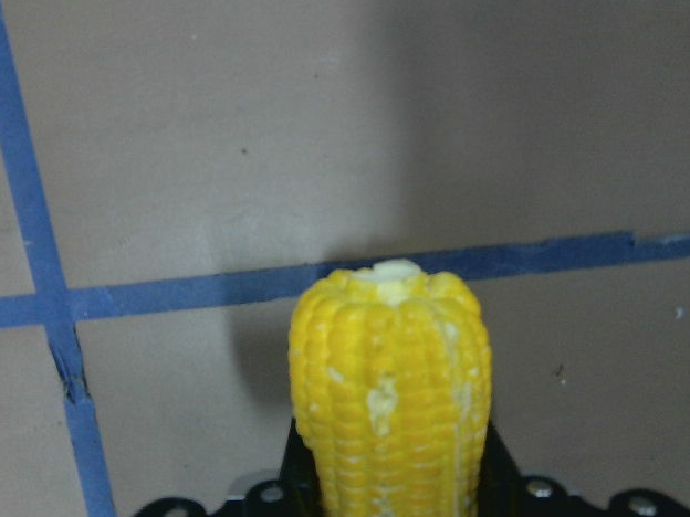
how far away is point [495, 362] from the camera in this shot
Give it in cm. Point [495, 362] sits about 16.2 centimeters away.
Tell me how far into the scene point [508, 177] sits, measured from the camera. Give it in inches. Point [508, 177] sits about 5.9 inches away.
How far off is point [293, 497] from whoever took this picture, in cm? Somewhere near 11.0 centimeters.
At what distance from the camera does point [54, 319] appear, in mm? It's roughly 163 millimeters from the lens.
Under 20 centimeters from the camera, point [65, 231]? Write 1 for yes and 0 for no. 1
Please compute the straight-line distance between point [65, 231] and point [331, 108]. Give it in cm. Roughly 8.9 centimeters in a straight line.
